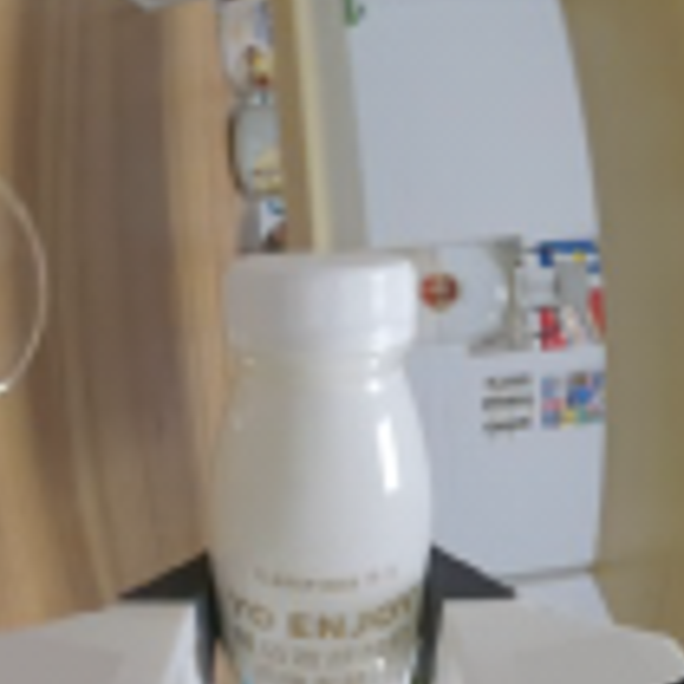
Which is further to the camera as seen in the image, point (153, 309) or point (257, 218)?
point (257, 218)

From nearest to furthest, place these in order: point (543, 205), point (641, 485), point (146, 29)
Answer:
1. point (641, 485)
2. point (146, 29)
3. point (543, 205)

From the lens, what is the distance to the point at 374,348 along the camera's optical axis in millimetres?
90

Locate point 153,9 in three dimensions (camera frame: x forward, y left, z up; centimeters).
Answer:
(38.4, 15.1, 26.5)

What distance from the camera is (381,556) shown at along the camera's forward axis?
9.3 centimetres

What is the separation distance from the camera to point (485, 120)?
1916mm

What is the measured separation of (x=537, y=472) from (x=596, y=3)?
2020 mm

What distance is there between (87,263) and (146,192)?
0.101m

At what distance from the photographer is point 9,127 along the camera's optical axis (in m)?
0.237

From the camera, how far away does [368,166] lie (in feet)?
6.533

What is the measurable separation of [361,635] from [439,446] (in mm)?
2057

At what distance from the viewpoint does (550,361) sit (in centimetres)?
200.3

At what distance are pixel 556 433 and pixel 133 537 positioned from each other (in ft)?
6.390

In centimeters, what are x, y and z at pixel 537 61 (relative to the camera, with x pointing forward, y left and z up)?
(185.9, -75.2, 102.4)

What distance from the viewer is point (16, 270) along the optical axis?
16.1cm

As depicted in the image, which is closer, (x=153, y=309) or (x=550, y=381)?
(x=153, y=309)

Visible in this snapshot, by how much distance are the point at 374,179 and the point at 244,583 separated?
2.003 m

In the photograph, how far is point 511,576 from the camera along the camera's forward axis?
39.8 centimetres

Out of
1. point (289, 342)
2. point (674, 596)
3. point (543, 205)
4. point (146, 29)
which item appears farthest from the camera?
point (543, 205)

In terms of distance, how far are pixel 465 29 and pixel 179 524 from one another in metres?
2.044

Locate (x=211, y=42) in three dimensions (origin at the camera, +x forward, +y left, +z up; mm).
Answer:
(537, 137, 318)

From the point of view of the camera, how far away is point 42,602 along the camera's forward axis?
24.4 cm
